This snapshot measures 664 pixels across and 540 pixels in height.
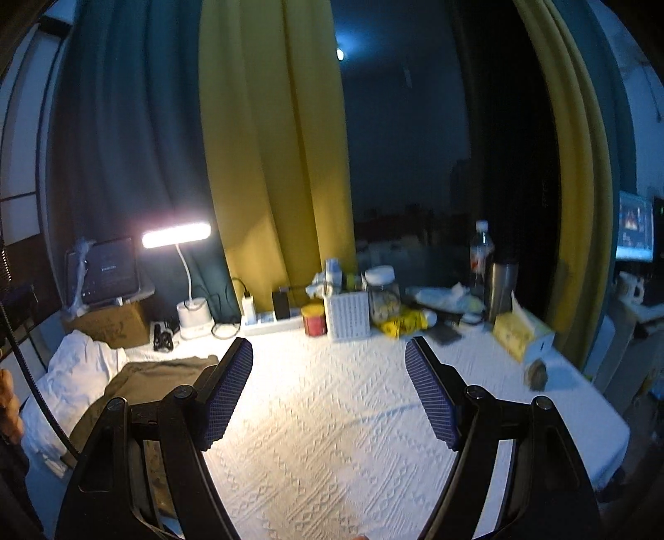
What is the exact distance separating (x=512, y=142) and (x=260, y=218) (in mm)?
899

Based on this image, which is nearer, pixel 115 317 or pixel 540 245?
pixel 115 317

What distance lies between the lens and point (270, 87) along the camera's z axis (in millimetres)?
454

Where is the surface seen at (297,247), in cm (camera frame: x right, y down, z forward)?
(-7.8, -5.7, 61.9)

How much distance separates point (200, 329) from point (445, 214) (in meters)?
0.868

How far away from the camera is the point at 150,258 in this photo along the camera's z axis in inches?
22.43

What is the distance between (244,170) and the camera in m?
0.499

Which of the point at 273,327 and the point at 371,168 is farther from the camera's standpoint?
the point at 371,168

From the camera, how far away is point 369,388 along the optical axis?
1.335ft

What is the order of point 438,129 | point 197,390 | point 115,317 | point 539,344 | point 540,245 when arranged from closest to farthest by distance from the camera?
1. point 197,390
2. point 539,344
3. point 115,317
4. point 540,245
5. point 438,129

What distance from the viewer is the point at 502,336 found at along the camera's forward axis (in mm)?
424

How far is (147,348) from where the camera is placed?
0.516 metres

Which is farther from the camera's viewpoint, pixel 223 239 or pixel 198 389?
pixel 223 239

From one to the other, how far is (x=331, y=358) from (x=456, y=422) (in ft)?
1.503

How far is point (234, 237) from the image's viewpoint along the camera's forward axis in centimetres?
57.6

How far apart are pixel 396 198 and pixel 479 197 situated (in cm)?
38.2

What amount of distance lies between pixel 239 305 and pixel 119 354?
35.1cm

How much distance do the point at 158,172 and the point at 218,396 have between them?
599 mm

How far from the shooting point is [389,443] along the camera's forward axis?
289 mm

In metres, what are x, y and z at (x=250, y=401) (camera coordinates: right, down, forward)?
(-0.139, 0.229, 0.394)

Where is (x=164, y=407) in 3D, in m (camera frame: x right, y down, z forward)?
(-0.054, 0.045, 0.062)

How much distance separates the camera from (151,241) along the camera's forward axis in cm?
42.6

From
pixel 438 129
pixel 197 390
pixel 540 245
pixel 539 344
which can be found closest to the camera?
pixel 197 390
